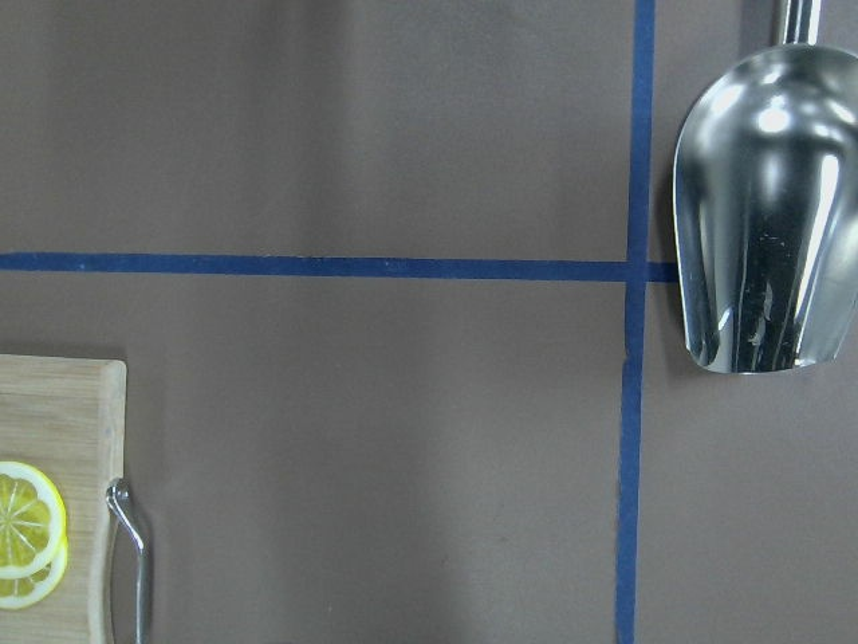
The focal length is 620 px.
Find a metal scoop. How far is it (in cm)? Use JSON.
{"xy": [767, 148], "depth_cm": 27.0}
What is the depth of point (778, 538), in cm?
30.7
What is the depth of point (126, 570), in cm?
32.5
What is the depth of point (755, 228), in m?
0.277
